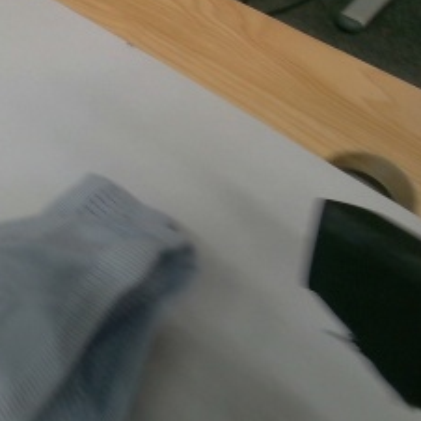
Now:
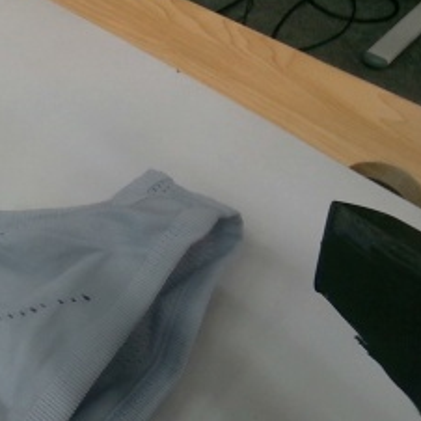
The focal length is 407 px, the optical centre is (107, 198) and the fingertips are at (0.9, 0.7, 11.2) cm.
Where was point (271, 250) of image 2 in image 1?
[236, 269]
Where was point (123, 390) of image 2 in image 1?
out of view
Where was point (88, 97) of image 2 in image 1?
[23, 80]
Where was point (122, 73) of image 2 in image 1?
[64, 48]
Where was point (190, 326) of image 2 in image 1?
[127, 379]
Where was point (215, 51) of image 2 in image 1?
[176, 18]
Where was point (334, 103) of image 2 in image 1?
[311, 80]
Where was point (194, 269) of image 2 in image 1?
[141, 305]
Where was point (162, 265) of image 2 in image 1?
[88, 318]
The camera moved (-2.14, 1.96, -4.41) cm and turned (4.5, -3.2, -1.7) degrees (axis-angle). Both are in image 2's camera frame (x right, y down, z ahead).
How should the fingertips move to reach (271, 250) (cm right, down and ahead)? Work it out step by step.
Match in image 1: (236, 269)
Lens distortion: small
Corrected for the turn = (236, 269) rotated by (-4.5, 3.2, 1.7) degrees = (261, 309)
Disparity in y = 309 - 250 = 59 px
Pixels from centre = 309 - 198 = 111 px
Depth = (focal length × move down - pixels from centre × move ahead) / disparity = (407 × 1.96 - 111 × (-4.41)) / 59 = (797.72 - (-489.51)) / 59 = 1287.23 / 59 = 21.8 cm
Right of the camera = (x - centre x) × depth / focal length = (271 - 107) × 21.8 / 407 = 8.8 cm
Down from the camera = (y - centre y) × depth / focal length = (250 - 198) × 21.8 / 407 = 2.8 cm
Offset = (right, down, depth) - fingertips = (8.8, 2.8, 21.8) - (0.9, 0.7, 11.2) = (7.9, 2.1, 10.6) cm
Between the fingers? no
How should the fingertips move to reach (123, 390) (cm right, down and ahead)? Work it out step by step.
Match in image 1: out of view, so can't triangulate
Depth by eye ≈ 17.2 cm
Right of the camera = (x - centre x) × depth / focal length = (123 - 107) × 17.2 / 407 = 0.7 cm
Down from the camera = (y - centre y) × depth / focal length = (390 - 198) × 17.2 / 407 = 8.1 cm
Offset = (right, down, depth) - fingertips = (0.7, 8.1, 17.2) - (0.9, 0.7, 11.2) = (-0.2, 7.4, 6.0) cm
Between the fingers? no
